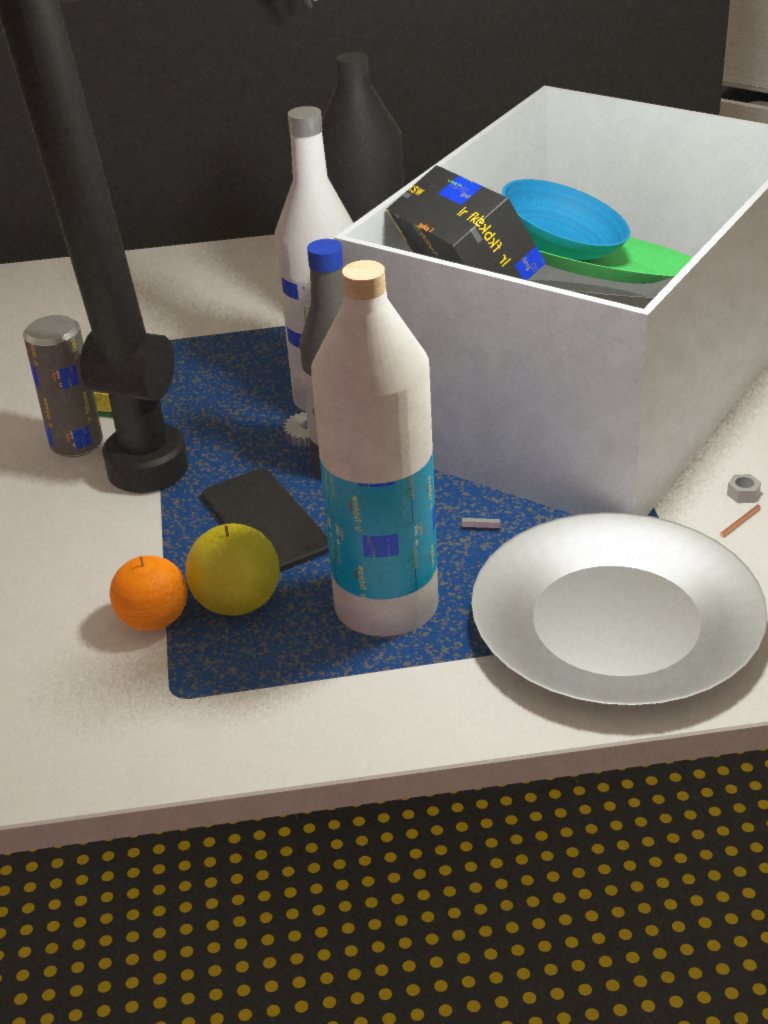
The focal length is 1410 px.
1. how far away is the spot at 215,986 from the plate at pixel 619,608
[A] 0.80 m
[B] 2.92 m
[C] 1.53 m
[A]
2. Taking depth into account, what's the distance between the can at pixel 62,386 and the phone at pixel 268,515?
[A] 0.14 m
[B] 0.24 m
[B]
3. What's the length of the vector from the spot at 760,923 to the spot at 194,586?
[A] 0.93 m
[B] 0.46 m
[A]
